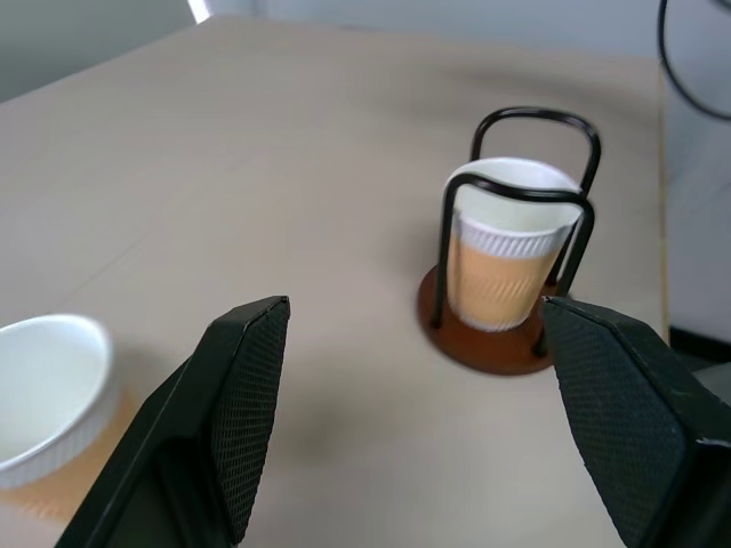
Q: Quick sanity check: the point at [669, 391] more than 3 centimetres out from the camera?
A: yep
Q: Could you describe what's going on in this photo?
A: Two black gripper fingers reach over a plain beige-grey table. Between them, further back, a white and orange cup sits in a holder with a round brown base and black curved bars. A similar cup stands at the left edge, and a dark cable hangs in the top right corner.
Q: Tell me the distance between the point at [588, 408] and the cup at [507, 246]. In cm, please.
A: 14.7
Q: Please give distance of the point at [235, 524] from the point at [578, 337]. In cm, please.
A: 6.9
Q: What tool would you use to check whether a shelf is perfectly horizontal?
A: A spirit level
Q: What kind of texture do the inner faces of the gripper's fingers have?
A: A fine, grid-like mesh texture
